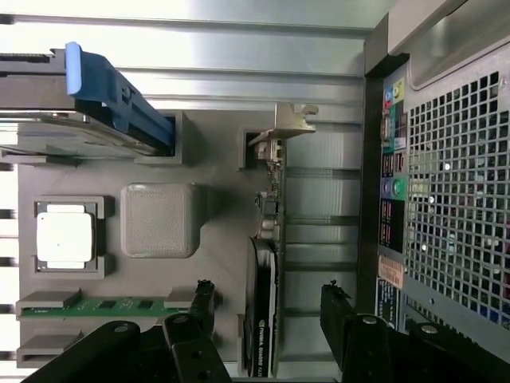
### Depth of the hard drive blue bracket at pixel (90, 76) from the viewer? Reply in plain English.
Its depth is about 4.0 in.

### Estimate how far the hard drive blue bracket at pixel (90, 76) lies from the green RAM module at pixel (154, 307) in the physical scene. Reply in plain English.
~7.5 in

